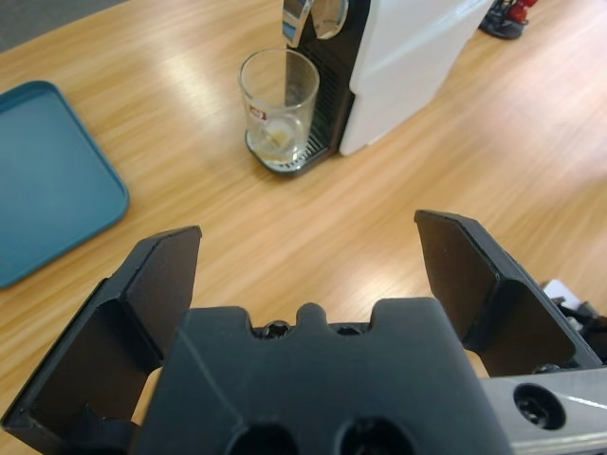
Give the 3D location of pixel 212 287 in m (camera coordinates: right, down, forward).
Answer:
(-0.099, 0.043, 0.287)

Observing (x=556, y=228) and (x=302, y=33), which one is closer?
(x=302, y=33)

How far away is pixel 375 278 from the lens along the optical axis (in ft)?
1.012

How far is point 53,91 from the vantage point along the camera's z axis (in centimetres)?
34.2

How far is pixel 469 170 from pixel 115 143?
1.459 ft

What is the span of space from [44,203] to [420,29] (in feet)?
1.340

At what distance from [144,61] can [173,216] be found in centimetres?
24.1

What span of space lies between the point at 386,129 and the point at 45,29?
196.3 cm

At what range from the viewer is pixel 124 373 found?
0.078 meters

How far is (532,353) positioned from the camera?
0.230 ft

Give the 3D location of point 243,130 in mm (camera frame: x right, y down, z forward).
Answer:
(-84, -146, 356)

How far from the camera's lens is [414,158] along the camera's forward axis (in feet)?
1.215

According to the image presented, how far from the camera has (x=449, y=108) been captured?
408mm

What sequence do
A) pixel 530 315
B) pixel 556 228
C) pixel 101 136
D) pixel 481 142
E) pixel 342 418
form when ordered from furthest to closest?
pixel 481 142 → pixel 556 228 → pixel 101 136 → pixel 530 315 → pixel 342 418

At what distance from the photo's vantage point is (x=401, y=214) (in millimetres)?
339

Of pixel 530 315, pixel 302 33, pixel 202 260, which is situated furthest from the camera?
pixel 202 260

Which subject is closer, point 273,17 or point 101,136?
point 101,136

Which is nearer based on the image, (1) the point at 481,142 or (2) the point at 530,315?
(2) the point at 530,315

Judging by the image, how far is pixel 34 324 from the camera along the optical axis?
0.257 meters

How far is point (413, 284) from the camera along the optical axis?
0.311 m

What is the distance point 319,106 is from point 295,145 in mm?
50

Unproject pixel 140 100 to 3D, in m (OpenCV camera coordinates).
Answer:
(-0.214, -0.184, 0.355)

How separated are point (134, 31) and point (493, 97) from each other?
1.764 feet
